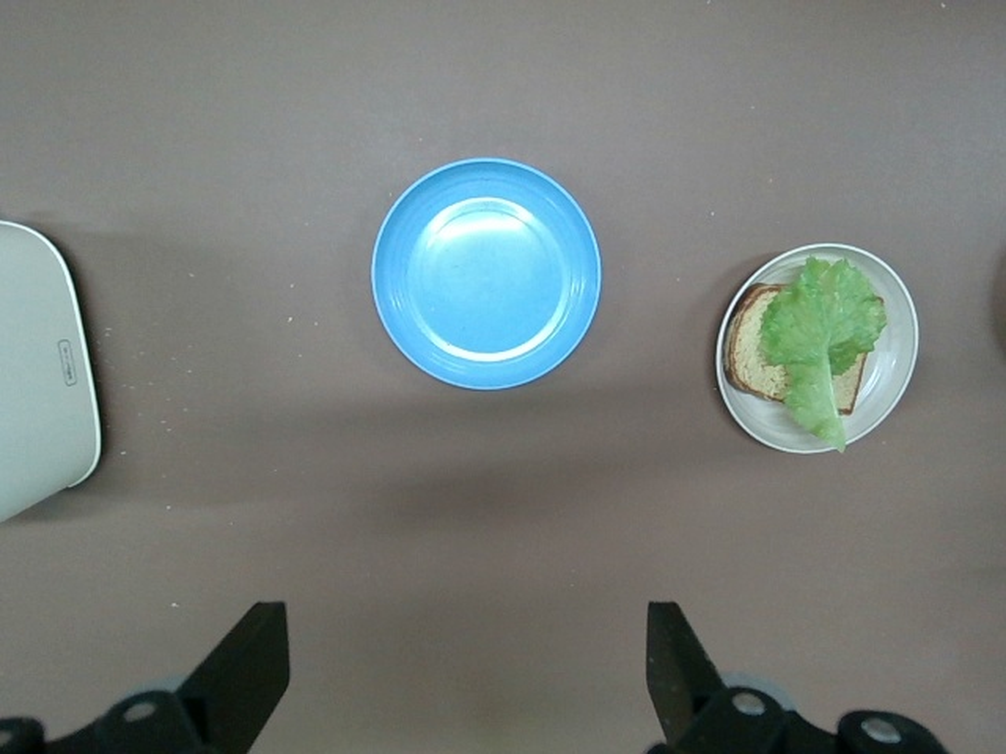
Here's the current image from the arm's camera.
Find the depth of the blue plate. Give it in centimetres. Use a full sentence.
The distance between the lens and the blue plate is 54.3 centimetres.
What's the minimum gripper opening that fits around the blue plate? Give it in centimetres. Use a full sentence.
The span of the blue plate from edge to edge is 19.9 centimetres.
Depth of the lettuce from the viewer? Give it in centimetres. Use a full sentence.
In this image, the depth of the lettuce is roughly 54.0 centimetres.
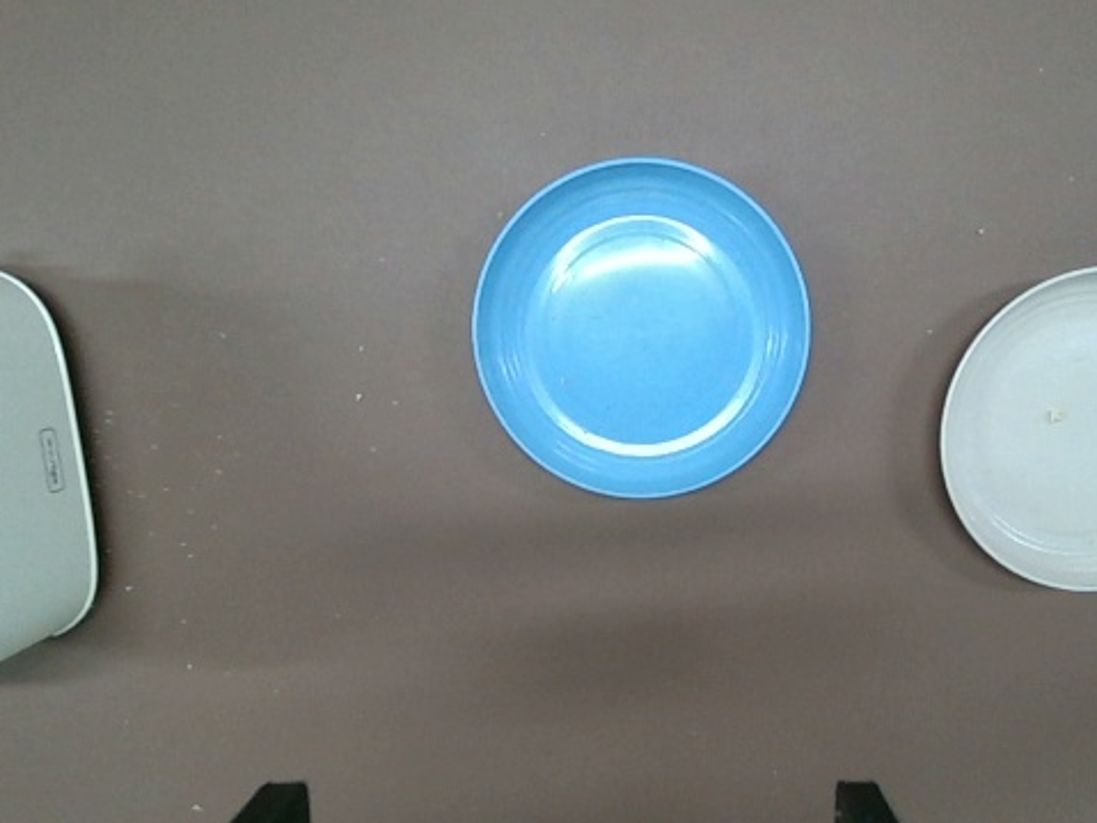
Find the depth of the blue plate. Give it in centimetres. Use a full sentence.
The distance between the lens and the blue plate is 53.8 centimetres.
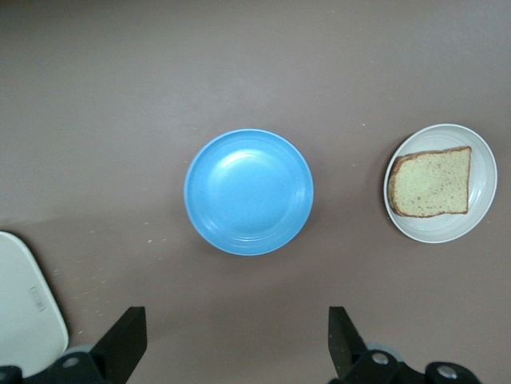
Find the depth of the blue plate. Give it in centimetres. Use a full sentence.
The distance between the lens and the blue plate is 49.8 centimetres.
